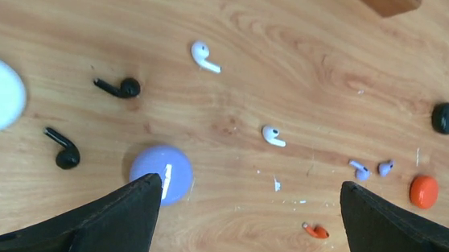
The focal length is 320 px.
How far does the camera sit from the orange-red earbud located at (314, 230)?
[1] 18.9 cm [2] 35.8 cm
[2] 35.8 cm

Find the depth of the white case located at (2, 93).
[1] 11.4 cm [2] 19.3 cm
[2] 19.3 cm

Quick one: lateral offset from the jaws to the white case located at (2, 93)?
[1] left: 15.5 cm [2] right: 15.5 cm
[1] left: 15.5 cm

